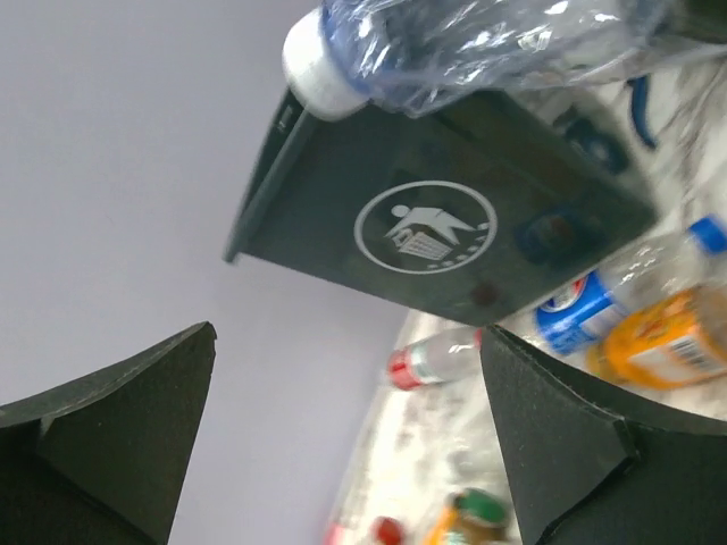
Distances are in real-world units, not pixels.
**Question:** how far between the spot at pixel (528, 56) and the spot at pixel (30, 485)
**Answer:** about 15.9 cm

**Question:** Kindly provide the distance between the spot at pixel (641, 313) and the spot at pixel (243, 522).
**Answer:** about 66.8 cm

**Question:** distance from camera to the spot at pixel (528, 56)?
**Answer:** about 13.7 cm

